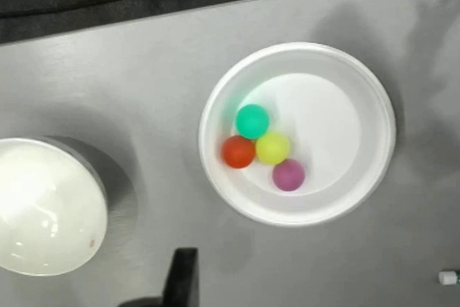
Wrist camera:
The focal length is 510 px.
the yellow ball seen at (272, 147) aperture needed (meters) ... 0.040
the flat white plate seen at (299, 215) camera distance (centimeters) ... 63.2
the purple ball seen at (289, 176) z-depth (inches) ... 23.4
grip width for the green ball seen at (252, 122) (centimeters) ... 3.8
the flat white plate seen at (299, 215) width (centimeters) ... 22.5
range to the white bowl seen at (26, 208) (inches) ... 25.3
